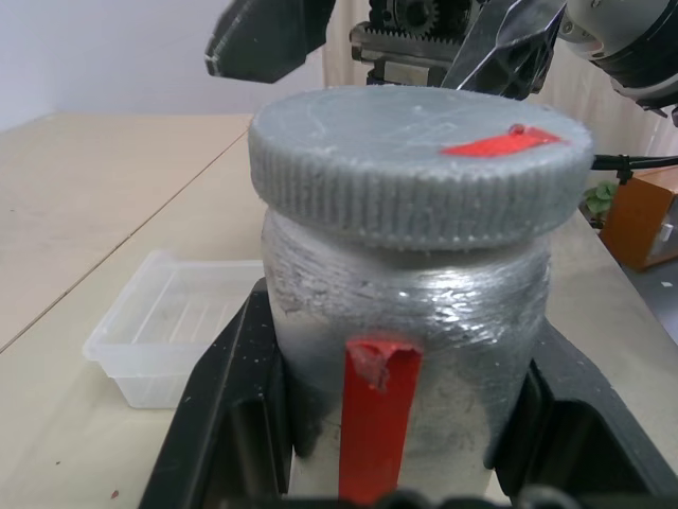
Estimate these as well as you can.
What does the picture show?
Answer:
A black gripper holds a silver jar with a grey ridged lid and red tape marks, with a clear plastic container behind it and another robot arm above.
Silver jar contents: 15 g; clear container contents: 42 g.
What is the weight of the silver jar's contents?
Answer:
The silver jar's contents weigh 15 g.
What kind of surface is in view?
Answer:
A pale, wood-like tabletop.
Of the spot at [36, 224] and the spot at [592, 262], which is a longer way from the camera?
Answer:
The spot at [36, 224] is farther.
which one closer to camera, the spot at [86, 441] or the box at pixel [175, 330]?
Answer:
Going with the spot at [86, 441].
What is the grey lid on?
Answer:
The silver jar.
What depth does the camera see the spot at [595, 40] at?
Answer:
Around 22.8 centimetres.
